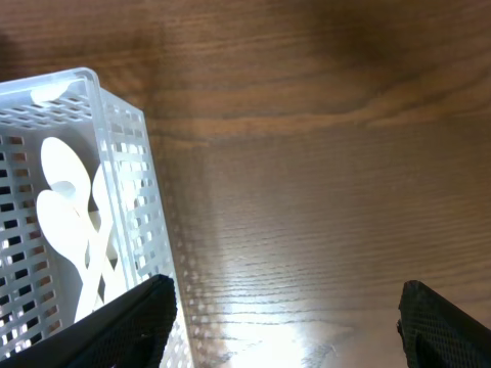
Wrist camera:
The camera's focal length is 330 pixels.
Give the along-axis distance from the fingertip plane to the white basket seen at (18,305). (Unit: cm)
roughly 11.9 centimeters

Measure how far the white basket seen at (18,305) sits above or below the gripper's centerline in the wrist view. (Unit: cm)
down: 12.1 centimeters

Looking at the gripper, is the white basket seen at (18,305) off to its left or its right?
left

